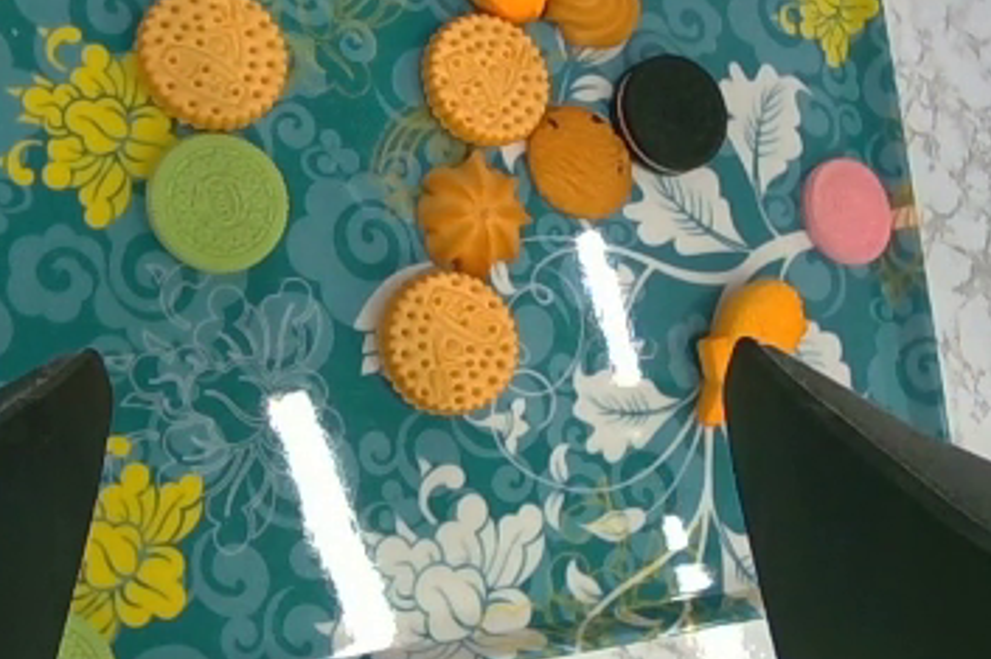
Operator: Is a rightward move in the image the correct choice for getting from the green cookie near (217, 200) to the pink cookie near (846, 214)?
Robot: yes
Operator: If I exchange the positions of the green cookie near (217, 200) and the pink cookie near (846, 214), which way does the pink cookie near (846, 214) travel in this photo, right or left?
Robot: left
